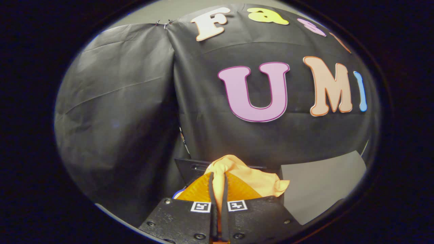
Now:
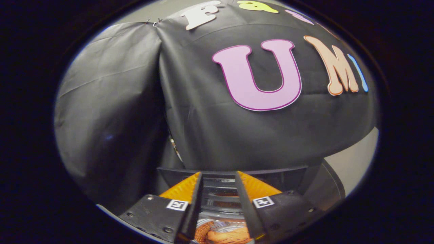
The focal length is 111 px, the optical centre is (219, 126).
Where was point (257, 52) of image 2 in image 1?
[254, 74]
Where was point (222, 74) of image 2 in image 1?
[224, 90]
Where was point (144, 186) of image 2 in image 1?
[157, 172]
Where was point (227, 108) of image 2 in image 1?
[226, 117]
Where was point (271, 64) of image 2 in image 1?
[265, 85]
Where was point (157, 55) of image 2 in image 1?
[171, 65]
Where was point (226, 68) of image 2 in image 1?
[228, 85]
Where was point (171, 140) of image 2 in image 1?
[182, 136]
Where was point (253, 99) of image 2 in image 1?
[246, 112]
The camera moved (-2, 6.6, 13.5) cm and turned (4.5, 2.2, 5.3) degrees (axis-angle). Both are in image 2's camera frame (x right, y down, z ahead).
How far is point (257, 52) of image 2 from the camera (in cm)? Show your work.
In image 1: (254, 74)
Lens distortion: too large to triangulate
Estimated depth ≈ 28.9 cm
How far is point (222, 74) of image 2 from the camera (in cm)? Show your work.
In image 1: (224, 90)
Lens distortion: too large to triangulate
Estimated depth ≈ 37.4 cm
